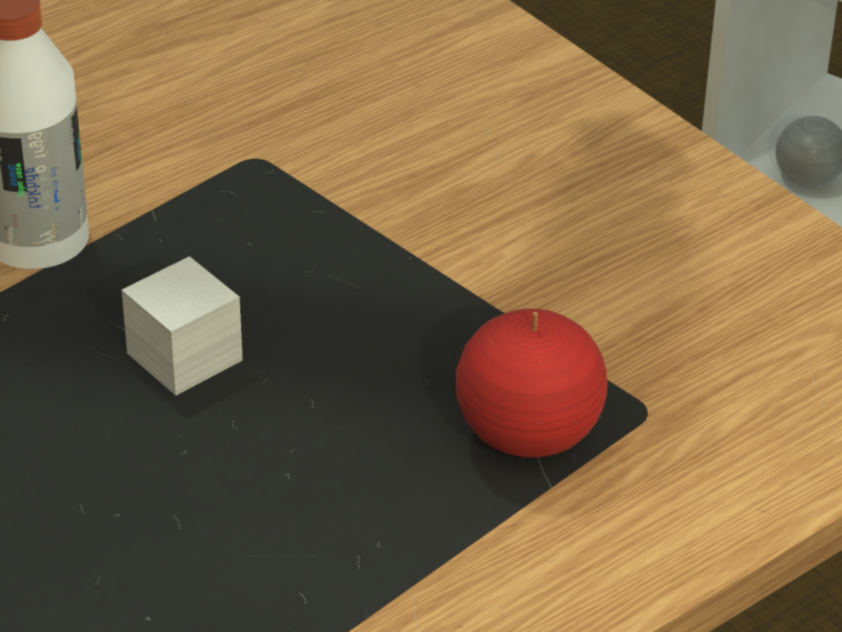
How far away from the viewer does the cube located at (182, 325) sit? [metres] Answer in a sentence.
=> The camera sees the cube located at (182, 325) at a depth of 1.19 m.
Can you tell how far the spot at pixel (529, 225) is from the camera? [metres] Answer in a sentence.
=> The depth of the spot at pixel (529, 225) is 1.33 m.
depth of the spot at pixel (531, 385)
[metres] Answer in a sentence.
=> In camera coordinates, the spot at pixel (531, 385) has a depth of 1.14 m.
How far is it from the cube located at (182, 325) over to the spot at pixel (406, 61)? [metres] Answer in a sentence.
=> The actual distance between the cube located at (182, 325) and the spot at pixel (406, 61) is close to 0.32 m.
Quick one: the spot at pixel (180, 365) or the spot at pixel (214, 44), which is farther out from the camera? Answer in a sentence.
=> Of the two, the spot at pixel (214, 44) and the spot at pixel (180, 365), the farther is the spot at pixel (214, 44).
If I drew a straight line from the spot at pixel (485, 303) to the spot at pixel (531, 385), how long would it be? [metres] Answer in a sentence.
=> The direct distance between the spot at pixel (485, 303) and the spot at pixel (531, 385) works out to 0.14 m.
Could you work out the distance between the spot at pixel (214, 44) and the spot at pixel (506, 373)? [metres] Answer in a sentence.
=> The straight-line distance between the spot at pixel (214, 44) and the spot at pixel (506, 373) is 0.41 m.
